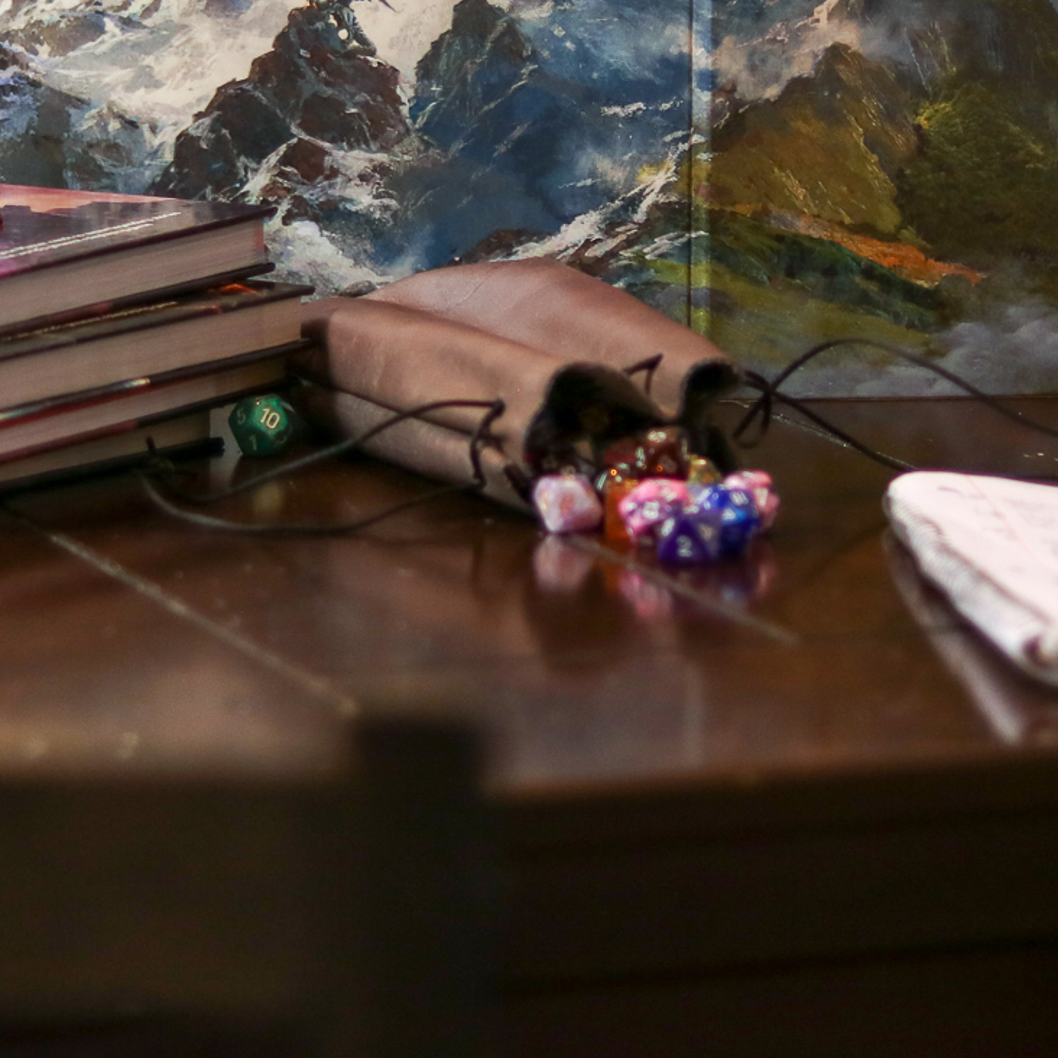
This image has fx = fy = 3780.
length (the dice pile at x=659, y=502): 7.3 cm
camera depth of the leather dice bag at x=509, y=375: 115.4 cm
